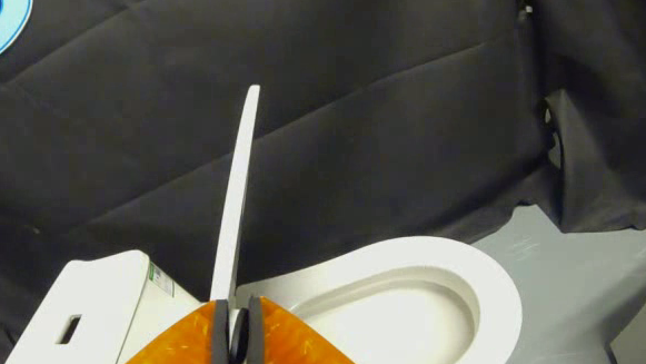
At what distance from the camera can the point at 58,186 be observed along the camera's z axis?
15.5 cm

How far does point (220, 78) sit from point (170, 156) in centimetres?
5.3

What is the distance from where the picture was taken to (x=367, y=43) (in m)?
0.18

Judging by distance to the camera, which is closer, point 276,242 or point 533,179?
point 276,242

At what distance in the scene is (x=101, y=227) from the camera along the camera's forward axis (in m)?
0.17

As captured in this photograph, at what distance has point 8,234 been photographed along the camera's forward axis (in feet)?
0.52

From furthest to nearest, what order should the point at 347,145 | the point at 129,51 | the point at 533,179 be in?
1. the point at 533,179
2. the point at 347,145
3. the point at 129,51

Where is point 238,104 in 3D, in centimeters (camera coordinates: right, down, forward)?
(-4.1, -4.4, 16.9)

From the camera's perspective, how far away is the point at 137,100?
0.495ft

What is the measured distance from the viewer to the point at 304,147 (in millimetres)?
194

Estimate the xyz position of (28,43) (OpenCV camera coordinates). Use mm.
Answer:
(-138, -75, 115)

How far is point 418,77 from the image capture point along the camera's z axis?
199 mm

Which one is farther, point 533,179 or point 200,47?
point 533,179

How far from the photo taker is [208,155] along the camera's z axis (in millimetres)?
177

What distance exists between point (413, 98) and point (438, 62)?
1.23 inches

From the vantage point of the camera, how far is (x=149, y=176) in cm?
17.1

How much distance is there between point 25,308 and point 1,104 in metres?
0.19

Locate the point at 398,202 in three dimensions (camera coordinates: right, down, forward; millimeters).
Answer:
(52, 16, 240)

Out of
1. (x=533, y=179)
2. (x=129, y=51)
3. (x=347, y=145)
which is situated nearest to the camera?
(x=129, y=51)

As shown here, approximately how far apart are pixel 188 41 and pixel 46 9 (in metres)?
0.08

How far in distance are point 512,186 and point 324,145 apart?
21.2 centimetres

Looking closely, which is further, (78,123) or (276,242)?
(276,242)

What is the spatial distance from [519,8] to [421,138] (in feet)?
0.48
